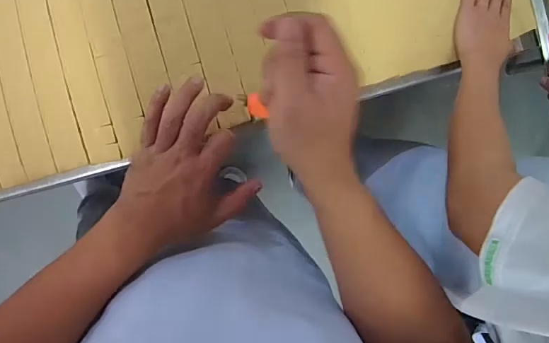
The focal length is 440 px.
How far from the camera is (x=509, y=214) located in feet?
1.018

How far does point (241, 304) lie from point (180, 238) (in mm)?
104

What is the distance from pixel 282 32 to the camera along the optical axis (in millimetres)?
312

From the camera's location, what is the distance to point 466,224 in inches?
14.35

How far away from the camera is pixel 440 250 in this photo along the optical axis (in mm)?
509

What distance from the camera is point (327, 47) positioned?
12.46 inches

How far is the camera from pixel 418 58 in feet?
1.733

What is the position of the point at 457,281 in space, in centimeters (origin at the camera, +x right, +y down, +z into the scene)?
(21.9, 13.7, 48.5)

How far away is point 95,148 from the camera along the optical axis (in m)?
0.457

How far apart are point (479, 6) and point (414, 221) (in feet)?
0.989

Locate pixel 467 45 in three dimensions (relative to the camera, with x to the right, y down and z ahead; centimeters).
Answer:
(24.4, -15.0, 49.5)

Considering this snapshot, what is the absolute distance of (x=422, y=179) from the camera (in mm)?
593

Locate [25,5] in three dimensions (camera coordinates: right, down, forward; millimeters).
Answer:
(-290, -187, 423)

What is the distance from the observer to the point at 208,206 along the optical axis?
428 mm
